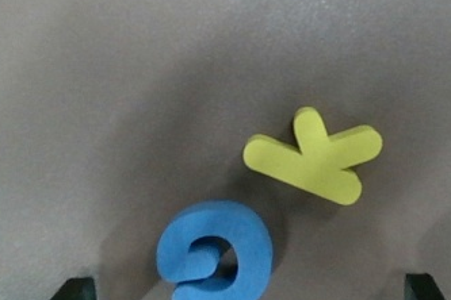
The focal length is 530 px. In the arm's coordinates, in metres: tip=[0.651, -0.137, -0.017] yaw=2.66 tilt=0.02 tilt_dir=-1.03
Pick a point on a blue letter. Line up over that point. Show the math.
Blue letter: at (213, 258)
Spot straight below the gripper: (251, 282)
Offset right in the image ≈ -0.009 m
Offset up in the image ≈ 0.017 m
Image right, in the arm's axes = (cos(yaw), sin(yaw)) = (cos(2.66), sin(2.66)) = (-0.886, 0.463)
Image up, in the arm's axes = (-sin(yaw), cos(yaw)) = (-0.463, -0.886)
Move = offset right · image right + offset up · image up = -0.009 · (-0.886, 0.463) + 0.017 · (-0.463, -0.886) = (0.000, -0.019) m
New position = tip + move = (0.651, -0.137) + (0.000, -0.019) = (0.651, -0.156) m
Length of the move = √(0.000² + (-0.019)²) = 0.019 m
Lined up before the move (within 0.02 m)? 0.019 < 0.02, so yes
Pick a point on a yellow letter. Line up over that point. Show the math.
Yellow letter: at (316, 153)
Spot straight below the gripper: (251, 282)
Offset right in the image ≈ 0.020 m
Offset up in the image ≈ 0.046 m
Image right, in the arm's axes = (cos(yaw), sin(yaw)) = (cos(2.66), sin(2.66)) = (-0.886, 0.463)
Image up, in the arm's axes = (-sin(yaw), cos(yaw)) = (-0.463, -0.886)
Move = offset right · image right + offset up · image up = 0.020 · (-0.886, 0.463) + 0.046 · (-0.463, -0.886) = (-0.039, -0.031) m
New position = tip + move = (0.651, -0.137) + (-0.039, -0.031) = (0.612, -0.168) m
Length of the move = √((-0.039)² + (-0.031)²) = 0.050 m
Lined up before the move (within 0.02 m)? 0.050 ≥ 0.02, so no
